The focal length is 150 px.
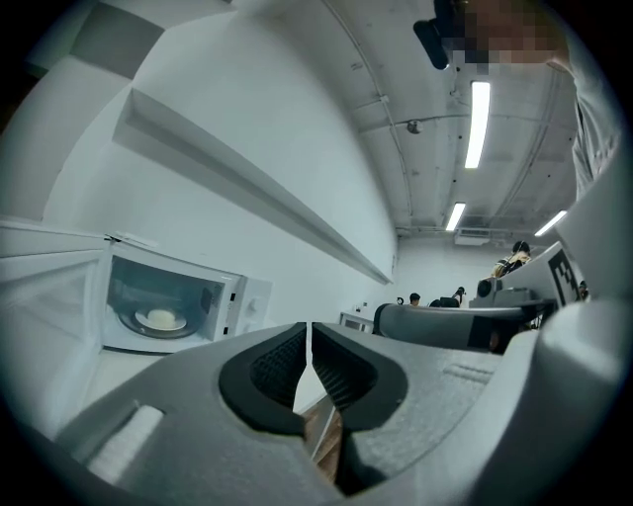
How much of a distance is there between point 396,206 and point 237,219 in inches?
137.52

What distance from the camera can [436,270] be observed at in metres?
3.598

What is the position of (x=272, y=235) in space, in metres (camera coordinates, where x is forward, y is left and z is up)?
(0.888, 0.256, 0.095)

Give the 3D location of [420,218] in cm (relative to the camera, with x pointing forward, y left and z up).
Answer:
(353.4, -291.1, 88.9)

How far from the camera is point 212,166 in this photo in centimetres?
56.6

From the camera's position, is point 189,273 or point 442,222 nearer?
point 189,273

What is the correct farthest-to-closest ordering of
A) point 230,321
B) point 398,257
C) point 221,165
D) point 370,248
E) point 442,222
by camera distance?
point 398,257
point 442,222
point 370,248
point 221,165
point 230,321

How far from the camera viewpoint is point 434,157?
1842mm

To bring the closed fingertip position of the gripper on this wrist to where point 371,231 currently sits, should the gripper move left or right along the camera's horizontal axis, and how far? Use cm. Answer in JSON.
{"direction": "right", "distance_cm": 79.7}

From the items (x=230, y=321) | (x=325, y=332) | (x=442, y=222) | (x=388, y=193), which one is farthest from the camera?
(x=442, y=222)

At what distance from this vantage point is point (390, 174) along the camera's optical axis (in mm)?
2347

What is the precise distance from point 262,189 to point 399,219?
12.730ft

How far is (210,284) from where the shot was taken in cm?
43.1

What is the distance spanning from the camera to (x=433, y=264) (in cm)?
368.4

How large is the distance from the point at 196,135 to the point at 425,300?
515.5 centimetres

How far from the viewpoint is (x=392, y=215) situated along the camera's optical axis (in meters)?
3.521

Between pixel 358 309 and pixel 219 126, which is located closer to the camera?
pixel 219 126

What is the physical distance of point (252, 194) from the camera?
75.8cm

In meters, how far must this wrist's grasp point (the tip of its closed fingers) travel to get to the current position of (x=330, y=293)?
1.433

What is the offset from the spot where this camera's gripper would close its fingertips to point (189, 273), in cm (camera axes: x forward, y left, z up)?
(17.7, 30.0, 0.2)

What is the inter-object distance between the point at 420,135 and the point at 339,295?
2.571 meters

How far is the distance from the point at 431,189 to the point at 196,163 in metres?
3.688

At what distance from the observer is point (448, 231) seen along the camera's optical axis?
3.618 m

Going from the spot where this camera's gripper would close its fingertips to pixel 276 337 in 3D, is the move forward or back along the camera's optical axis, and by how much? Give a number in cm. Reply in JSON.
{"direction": "back", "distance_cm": 2.5}

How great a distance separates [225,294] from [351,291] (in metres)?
1.776

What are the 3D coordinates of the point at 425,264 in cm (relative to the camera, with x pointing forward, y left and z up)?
(380.9, -329.2, -38.8)

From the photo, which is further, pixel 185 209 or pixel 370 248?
pixel 370 248
